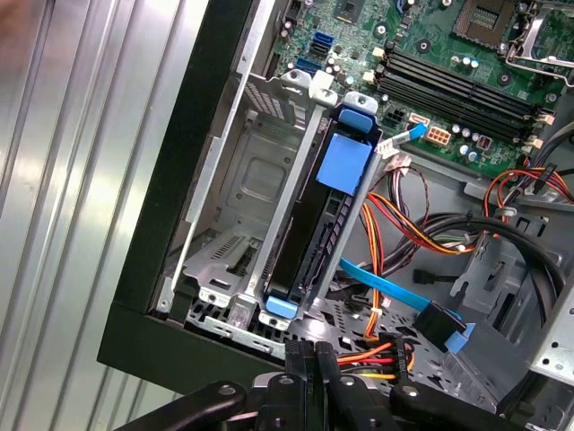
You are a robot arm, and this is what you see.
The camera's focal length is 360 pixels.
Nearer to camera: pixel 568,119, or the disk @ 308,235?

The disk @ 308,235.

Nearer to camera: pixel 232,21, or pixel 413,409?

Pixel 413,409.

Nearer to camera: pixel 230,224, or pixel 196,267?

Pixel 196,267.

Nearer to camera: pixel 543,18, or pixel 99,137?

Pixel 543,18.

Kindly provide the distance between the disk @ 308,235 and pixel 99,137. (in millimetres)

~264 mm.

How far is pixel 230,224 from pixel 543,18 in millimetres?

~321 mm.

